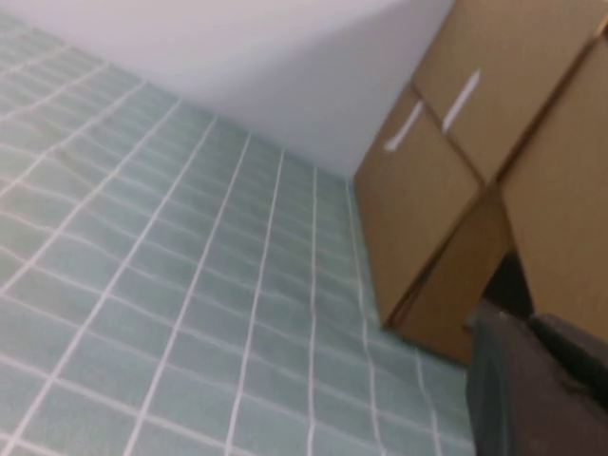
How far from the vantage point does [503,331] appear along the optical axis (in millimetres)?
107

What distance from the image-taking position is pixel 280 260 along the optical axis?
1.662 ft

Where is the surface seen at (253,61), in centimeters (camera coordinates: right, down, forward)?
(-6.7, -21.9, 73.8)

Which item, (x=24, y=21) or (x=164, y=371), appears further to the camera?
(x=24, y=21)

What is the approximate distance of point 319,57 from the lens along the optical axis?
2.388 feet

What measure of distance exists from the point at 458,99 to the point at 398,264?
16.9cm

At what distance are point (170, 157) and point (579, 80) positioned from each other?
1.253ft

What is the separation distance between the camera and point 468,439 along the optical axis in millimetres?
408

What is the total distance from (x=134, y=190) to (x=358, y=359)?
0.778 feet

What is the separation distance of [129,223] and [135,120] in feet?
0.736

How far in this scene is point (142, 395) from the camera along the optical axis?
31.0 centimetres

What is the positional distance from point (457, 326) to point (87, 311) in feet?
0.926

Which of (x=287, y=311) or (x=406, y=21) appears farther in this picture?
(x=406, y=21)

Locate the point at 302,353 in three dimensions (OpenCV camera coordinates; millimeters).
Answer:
(-2, 85, 405)

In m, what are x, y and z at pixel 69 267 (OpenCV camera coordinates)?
(-0.151, 0.022, 0.373)

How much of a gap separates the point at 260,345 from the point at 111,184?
0.659ft

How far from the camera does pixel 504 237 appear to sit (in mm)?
438

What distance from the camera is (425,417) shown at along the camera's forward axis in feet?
1.335

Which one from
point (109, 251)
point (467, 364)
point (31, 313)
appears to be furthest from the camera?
point (467, 364)

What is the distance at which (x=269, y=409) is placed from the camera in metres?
0.344

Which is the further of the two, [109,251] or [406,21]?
[406,21]

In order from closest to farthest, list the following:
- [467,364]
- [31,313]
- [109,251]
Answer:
[31,313] < [109,251] < [467,364]

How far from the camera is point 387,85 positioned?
29.02 inches
